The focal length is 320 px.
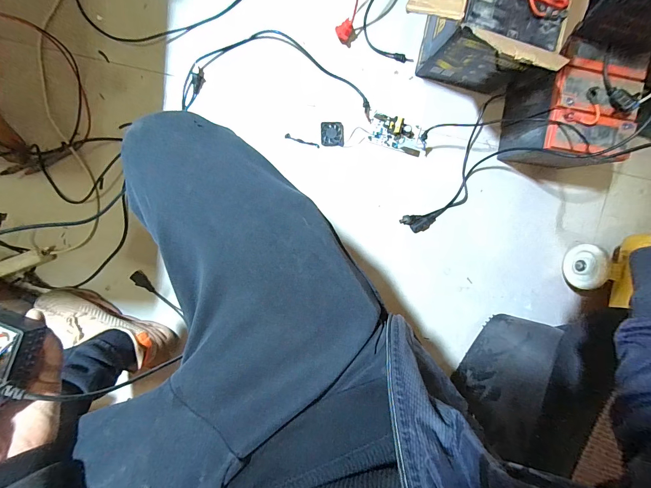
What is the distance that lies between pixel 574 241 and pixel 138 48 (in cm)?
113.2

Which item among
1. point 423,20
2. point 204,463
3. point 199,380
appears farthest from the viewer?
point 423,20

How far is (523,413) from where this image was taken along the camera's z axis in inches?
23.74

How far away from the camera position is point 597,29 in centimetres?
55.1

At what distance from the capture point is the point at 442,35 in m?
0.610

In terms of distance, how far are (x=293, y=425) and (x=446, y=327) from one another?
62.7cm

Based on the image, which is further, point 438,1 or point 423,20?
point 423,20

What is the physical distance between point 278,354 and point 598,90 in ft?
2.517

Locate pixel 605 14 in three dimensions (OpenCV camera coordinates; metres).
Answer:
(0.468, -0.385, 0.529)

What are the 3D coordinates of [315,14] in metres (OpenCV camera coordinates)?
(-0.022, -0.509, 0.703)

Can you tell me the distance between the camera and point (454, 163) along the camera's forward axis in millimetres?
764

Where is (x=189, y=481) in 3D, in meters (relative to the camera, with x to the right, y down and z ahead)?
(-0.128, 0.223, 0.298)

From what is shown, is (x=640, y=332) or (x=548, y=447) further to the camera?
(x=548, y=447)

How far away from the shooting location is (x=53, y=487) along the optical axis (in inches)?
11.13

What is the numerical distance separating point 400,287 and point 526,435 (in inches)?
15.08

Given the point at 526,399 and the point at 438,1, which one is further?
the point at 526,399

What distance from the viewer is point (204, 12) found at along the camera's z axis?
0.671 m

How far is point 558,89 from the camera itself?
1.998ft

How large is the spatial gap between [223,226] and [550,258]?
868mm

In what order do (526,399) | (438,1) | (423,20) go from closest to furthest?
1. (438,1)
2. (526,399)
3. (423,20)

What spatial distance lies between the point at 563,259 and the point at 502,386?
1.277ft

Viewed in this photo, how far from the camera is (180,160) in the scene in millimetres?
327

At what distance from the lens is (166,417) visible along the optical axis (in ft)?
1.064
